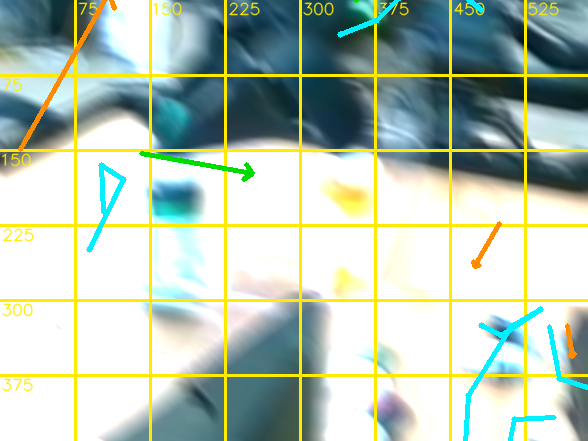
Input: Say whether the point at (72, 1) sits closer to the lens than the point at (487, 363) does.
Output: Nope.
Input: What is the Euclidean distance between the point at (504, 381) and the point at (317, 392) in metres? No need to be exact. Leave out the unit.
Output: 0.26
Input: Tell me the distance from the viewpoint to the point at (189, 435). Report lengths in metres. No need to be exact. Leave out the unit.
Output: 0.07
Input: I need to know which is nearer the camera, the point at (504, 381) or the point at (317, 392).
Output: point at (317, 392)
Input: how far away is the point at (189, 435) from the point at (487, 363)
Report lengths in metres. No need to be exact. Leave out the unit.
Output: 0.28
